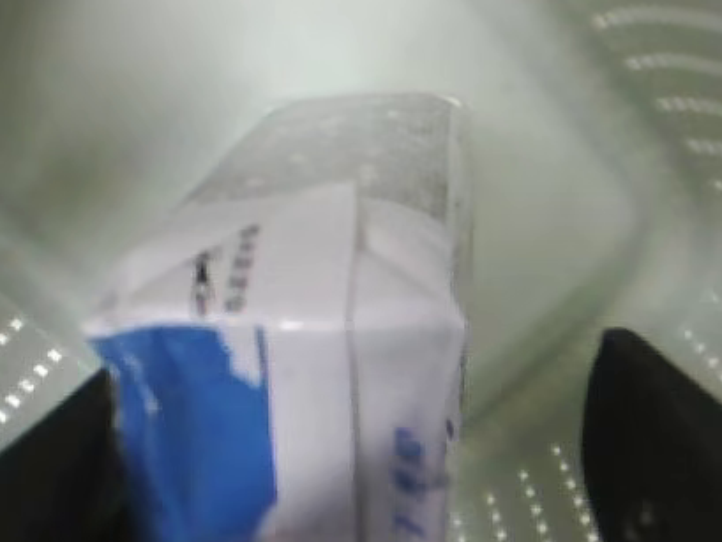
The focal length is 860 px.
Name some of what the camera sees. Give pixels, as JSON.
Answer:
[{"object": "carton", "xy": [302, 419]}]

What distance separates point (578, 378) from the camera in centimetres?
25.7

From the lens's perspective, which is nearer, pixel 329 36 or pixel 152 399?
pixel 152 399

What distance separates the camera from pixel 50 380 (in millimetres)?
236

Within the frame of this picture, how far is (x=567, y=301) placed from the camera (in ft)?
0.82

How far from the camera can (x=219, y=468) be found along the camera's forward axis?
0.09m

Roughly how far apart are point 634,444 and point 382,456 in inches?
1.33

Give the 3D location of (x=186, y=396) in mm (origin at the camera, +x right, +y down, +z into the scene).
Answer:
(-16, 12, 82)

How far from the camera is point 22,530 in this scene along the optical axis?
0.08 meters

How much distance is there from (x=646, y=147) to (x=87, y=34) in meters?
0.15

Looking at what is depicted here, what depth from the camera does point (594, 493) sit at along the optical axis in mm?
118

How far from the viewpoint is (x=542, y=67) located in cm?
23.4

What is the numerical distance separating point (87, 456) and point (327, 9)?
0.16 m

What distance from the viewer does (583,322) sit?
0.827 ft

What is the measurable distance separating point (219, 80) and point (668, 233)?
0.435ft

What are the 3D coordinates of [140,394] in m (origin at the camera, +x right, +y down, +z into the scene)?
(-0.021, 0.012, 0.083)

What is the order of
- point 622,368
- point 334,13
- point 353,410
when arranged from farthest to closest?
1. point 334,13
2. point 622,368
3. point 353,410

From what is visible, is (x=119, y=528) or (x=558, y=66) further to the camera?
(x=558, y=66)
